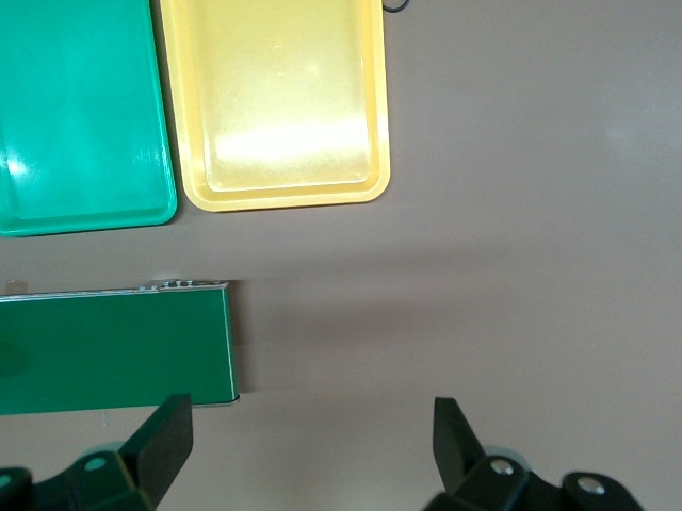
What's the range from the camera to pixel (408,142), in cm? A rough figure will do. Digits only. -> 54
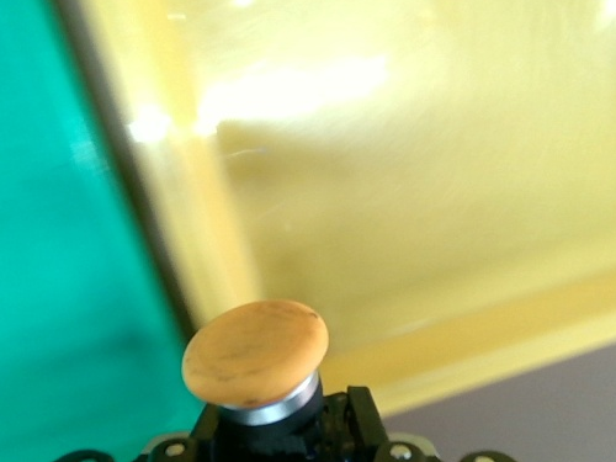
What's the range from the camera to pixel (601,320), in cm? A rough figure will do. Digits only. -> 23
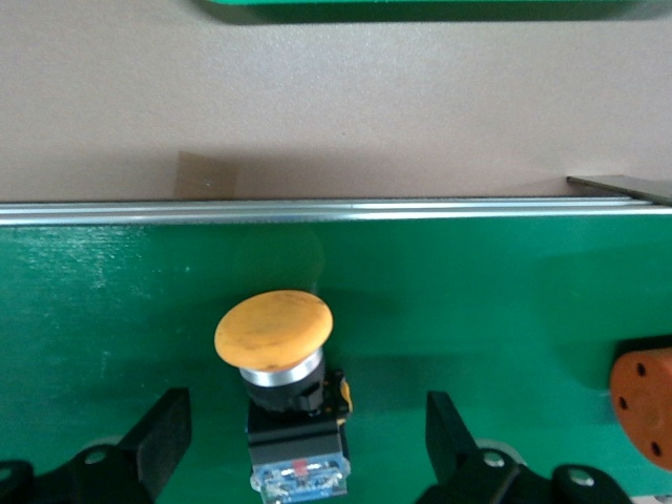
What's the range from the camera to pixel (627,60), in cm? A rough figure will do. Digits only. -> 20
